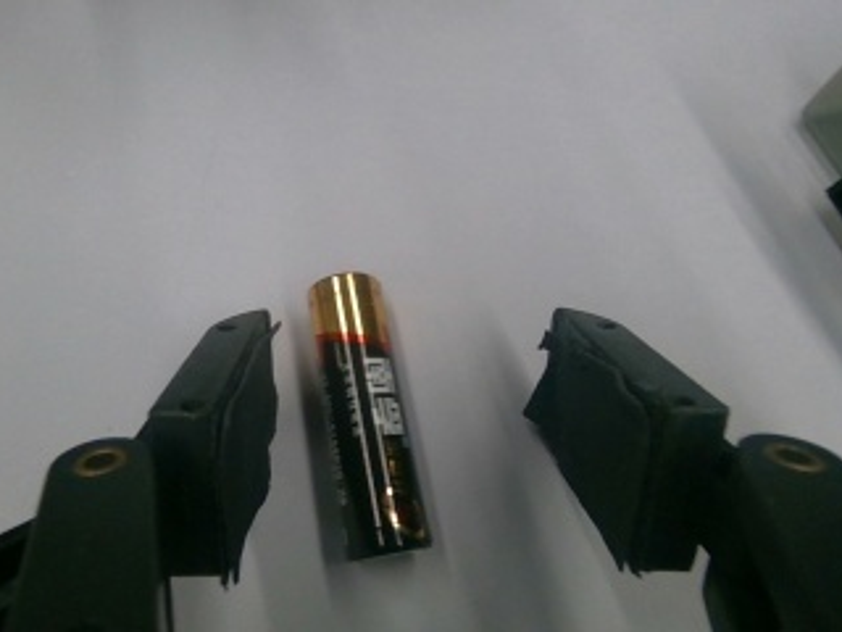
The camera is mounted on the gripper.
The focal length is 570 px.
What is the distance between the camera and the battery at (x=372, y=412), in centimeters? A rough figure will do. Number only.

9

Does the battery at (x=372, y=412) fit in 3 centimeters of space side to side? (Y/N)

Y

